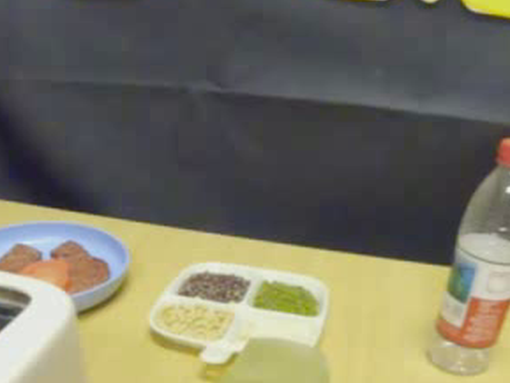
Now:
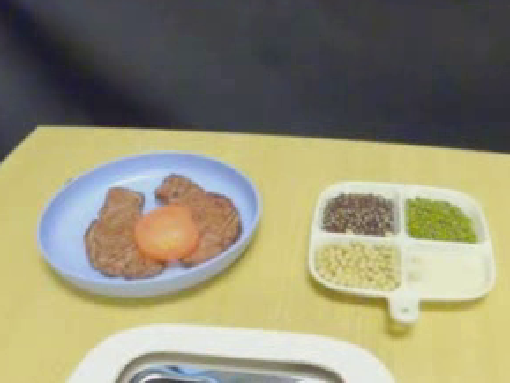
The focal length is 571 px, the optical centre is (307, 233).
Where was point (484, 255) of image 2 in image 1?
[315, 326]
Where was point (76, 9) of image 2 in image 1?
[31, 98]
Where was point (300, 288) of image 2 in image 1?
[137, 333]
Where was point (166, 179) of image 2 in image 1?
[64, 243]
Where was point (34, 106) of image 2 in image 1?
out of view
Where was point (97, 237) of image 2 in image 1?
out of view
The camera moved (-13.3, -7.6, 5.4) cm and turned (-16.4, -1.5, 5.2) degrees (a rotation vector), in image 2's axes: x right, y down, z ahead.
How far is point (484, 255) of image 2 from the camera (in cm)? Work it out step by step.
Same point in image 1: (315, 326)
Lens distortion: too large to triangulate
Depth by eye ≈ 47.5 cm
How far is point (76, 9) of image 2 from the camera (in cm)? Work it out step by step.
Same point in image 1: (31, 98)
Lens distortion: too large to triangulate
Depth by eye ≈ 64.0 cm
